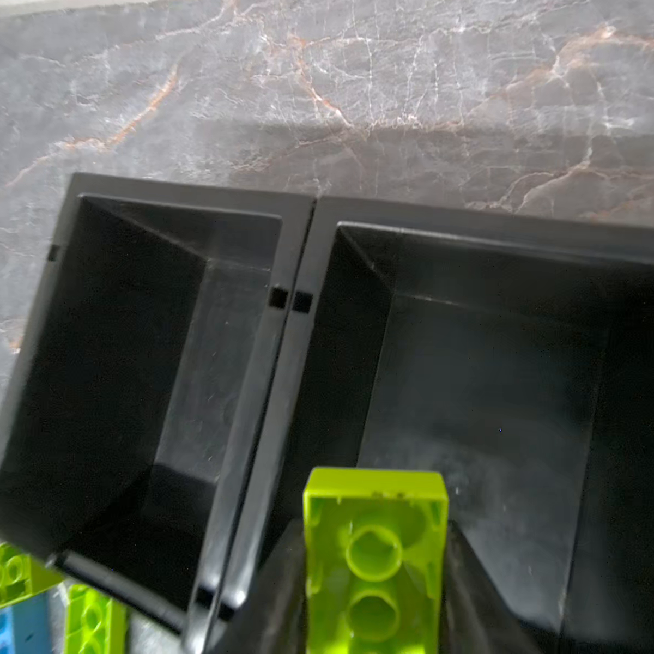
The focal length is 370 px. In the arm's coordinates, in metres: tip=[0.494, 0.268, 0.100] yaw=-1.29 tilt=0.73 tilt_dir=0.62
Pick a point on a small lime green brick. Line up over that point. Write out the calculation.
Small lime green brick: pixel (388, 618)
Where the gripper would land: (372, 535)
Error right in the picture ~ 0.007 m
Error up in the picture ~ -0.010 m
Picture right, in the arm's axes = (cos(yaw), sin(yaw)) = (cos(-1.29), sin(-1.29)) = (0.277, -0.961)
Picture up, in the arm's axes = (-sin(yaw), cos(yaw)) = (0.961, 0.277)
Move = error right * picture right + error up * picture up = 0.007 * (0.277, -0.961) + (-0.010) * (0.961, 0.277) = (-0.008, -0.009) m
Goal = tip + move = (0.494, 0.268) + (-0.008, -0.009) = (0.486, 0.259) m
Length of the move = sqrt((-0.008)**2 + (-0.009)**2) = 0.012 m
Lined up already (within 0.02 m)? 0.012 < 0.02, so yes
